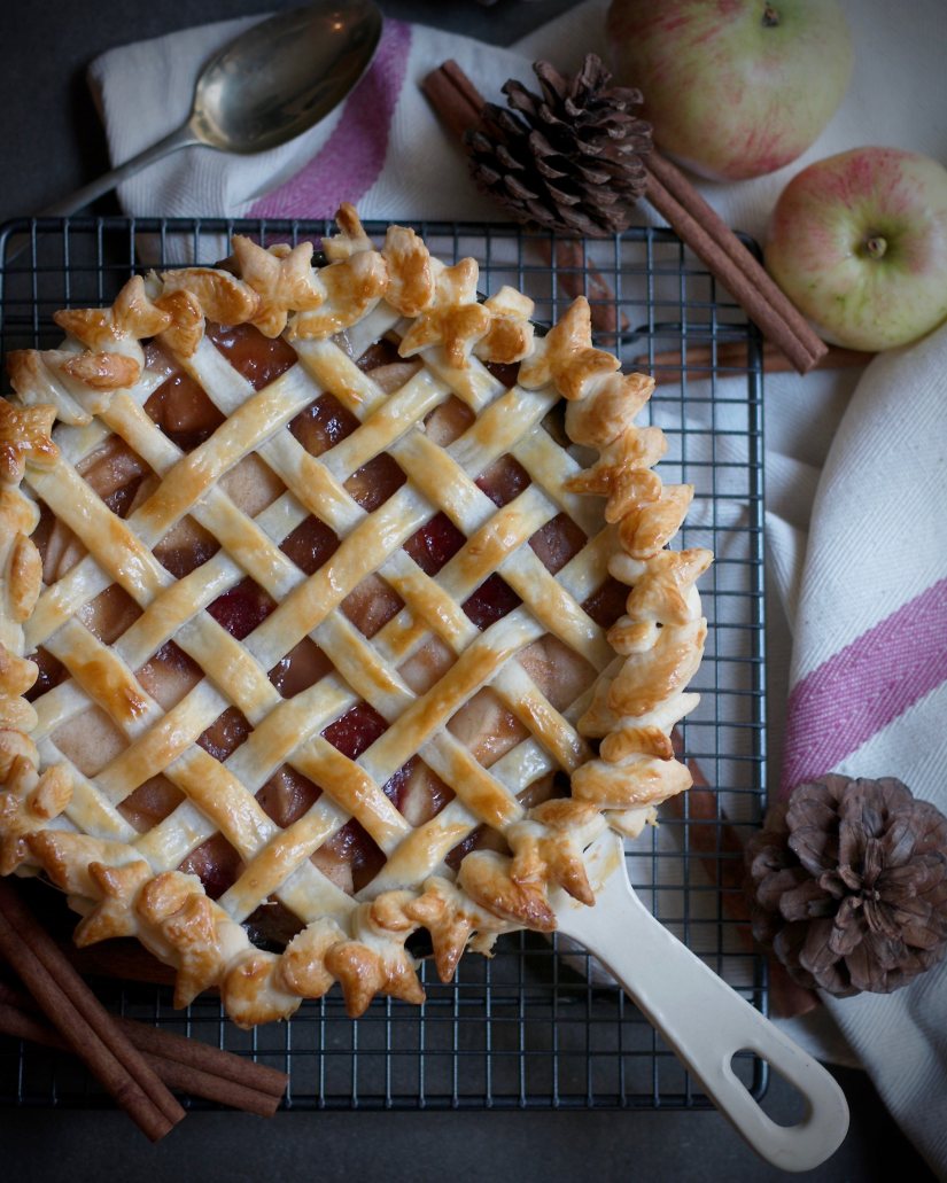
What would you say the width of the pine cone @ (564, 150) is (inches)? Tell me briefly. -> Maybe 2.3 in.
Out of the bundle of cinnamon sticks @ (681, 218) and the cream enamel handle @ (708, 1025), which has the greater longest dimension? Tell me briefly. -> The bundle of cinnamon sticks is bigger.
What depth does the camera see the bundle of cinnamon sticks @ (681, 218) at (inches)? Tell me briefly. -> Its depth is about 24.5 in.
